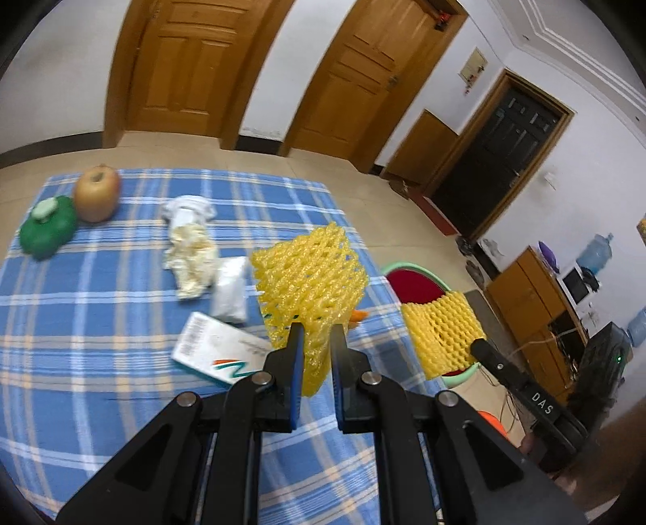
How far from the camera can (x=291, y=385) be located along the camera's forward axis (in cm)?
7.5

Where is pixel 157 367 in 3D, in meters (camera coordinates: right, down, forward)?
(-0.135, 0.083, 0.161)

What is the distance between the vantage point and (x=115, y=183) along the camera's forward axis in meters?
0.20

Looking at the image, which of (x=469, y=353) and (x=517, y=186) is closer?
(x=469, y=353)

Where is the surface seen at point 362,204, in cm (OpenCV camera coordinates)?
(32.0, -47.1, 181.7)

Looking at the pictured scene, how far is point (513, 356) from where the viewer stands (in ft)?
4.53

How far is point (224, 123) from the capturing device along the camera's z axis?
150.1 cm

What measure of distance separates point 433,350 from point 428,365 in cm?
1.3

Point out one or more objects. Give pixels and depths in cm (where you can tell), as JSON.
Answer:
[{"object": "brown apple", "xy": [97, 194]}, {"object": "green lidded pot", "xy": [48, 228]}, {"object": "blue plaid tablecloth", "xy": [101, 323]}, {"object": "white carton", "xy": [214, 349], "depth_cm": 17.9}, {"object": "yellow foam fruit net", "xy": [309, 279]}, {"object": "white plastic bag", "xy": [230, 291], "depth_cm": 21.4}]

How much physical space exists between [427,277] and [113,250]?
52.5cm

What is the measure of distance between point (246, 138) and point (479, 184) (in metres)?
2.41

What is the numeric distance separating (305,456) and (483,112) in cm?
318.8

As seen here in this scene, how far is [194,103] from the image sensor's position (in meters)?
1.32

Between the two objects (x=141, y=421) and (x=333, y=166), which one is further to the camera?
(x=333, y=166)

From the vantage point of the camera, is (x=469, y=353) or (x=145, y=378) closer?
(x=145, y=378)

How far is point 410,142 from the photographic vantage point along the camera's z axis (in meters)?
2.17

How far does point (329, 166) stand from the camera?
204.3 centimetres

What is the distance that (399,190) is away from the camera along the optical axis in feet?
7.73
